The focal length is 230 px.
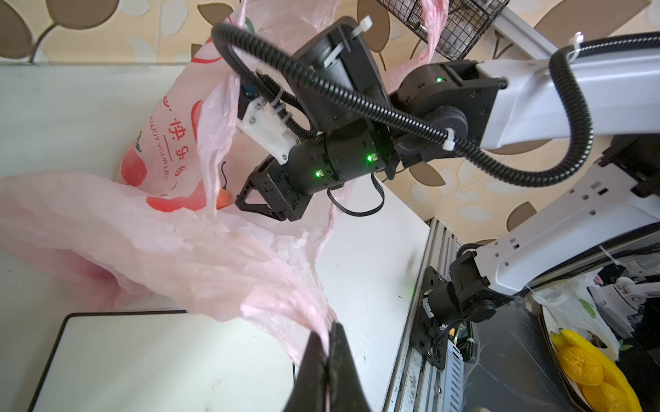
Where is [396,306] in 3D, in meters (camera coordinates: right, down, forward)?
(0.127, 0.177, 0.434)

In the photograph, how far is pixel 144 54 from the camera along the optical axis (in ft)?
1.60

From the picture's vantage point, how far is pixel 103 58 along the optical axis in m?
0.44

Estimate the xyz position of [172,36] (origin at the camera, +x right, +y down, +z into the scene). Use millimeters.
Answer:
(-345, -349, 506)

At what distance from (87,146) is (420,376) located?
594 mm

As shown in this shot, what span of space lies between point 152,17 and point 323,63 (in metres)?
0.52

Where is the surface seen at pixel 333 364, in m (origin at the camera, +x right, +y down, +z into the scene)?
(0.001, 0.045, 0.071)

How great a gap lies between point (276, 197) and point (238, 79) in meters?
0.11

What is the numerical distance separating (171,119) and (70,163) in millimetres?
187

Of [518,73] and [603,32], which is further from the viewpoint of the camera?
[603,32]

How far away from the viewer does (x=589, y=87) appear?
0.17 metres

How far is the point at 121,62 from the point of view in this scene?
0.46 meters

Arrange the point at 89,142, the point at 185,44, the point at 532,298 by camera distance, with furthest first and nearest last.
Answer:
the point at 532,298 > the point at 185,44 > the point at 89,142

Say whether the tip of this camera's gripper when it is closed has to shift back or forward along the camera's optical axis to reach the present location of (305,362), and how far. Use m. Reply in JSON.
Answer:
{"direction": "back", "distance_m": 0.023}

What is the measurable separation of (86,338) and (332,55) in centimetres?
30.8

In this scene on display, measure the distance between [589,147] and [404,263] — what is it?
0.41 meters

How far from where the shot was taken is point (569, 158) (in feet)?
0.46

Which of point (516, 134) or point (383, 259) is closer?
point (516, 134)

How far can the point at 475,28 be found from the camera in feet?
1.39

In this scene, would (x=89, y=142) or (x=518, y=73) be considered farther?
(x=89, y=142)

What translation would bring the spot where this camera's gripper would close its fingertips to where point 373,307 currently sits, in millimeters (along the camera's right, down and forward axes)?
(79, 117, 311)

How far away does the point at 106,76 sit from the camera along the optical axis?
0.41 m

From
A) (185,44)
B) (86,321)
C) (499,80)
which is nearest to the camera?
(499,80)

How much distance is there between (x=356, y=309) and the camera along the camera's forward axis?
0.39 m

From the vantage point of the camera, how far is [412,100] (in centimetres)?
17.9

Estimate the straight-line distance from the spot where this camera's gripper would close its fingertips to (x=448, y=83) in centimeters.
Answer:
18.1

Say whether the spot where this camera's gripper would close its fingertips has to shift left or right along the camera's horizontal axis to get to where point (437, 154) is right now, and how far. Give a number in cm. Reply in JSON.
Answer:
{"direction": "right", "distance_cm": 8.8}
